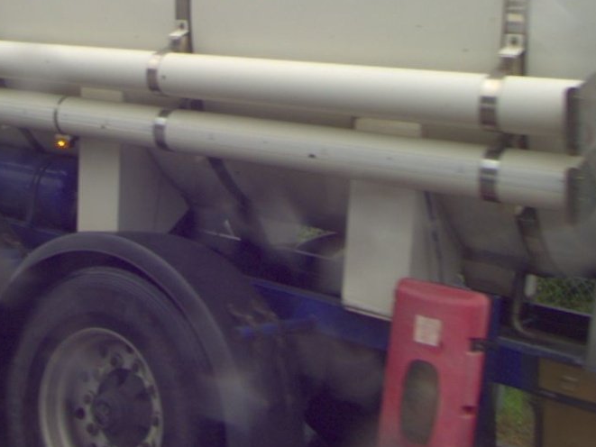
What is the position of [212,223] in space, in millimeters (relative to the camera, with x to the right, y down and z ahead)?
(-494, -5, 5050)

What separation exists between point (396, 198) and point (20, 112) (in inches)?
66.2

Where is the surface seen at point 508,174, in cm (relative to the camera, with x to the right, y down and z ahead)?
(57, -14, 254)

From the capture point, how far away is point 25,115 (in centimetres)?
362

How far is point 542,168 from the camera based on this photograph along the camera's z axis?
2.52m

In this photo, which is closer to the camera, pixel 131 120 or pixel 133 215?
pixel 131 120

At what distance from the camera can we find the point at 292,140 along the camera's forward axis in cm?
291

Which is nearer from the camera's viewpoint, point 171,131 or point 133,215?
point 171,131

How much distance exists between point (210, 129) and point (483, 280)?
168 centimetres

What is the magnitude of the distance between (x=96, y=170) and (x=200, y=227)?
1.57 meters

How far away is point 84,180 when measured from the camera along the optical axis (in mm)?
3666

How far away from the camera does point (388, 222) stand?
296cm

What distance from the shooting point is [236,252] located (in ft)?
16.6

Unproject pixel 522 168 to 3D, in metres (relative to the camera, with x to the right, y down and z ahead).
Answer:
(0.60, -0.15, 2.53)

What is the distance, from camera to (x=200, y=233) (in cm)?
518

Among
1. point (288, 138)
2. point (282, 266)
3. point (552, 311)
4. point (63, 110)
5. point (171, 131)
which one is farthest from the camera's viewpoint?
point (282, 266)

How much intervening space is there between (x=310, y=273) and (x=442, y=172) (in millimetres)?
2272

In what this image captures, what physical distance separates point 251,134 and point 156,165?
2.19ft

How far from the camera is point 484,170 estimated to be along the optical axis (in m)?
2.65

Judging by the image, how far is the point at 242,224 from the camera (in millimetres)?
4820

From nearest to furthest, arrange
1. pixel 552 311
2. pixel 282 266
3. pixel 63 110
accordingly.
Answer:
pixel 63 110 → pixel 552 311 → pixel 282 266

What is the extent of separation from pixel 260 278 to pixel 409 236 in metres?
2.11

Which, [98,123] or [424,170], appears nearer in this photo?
[424,170]
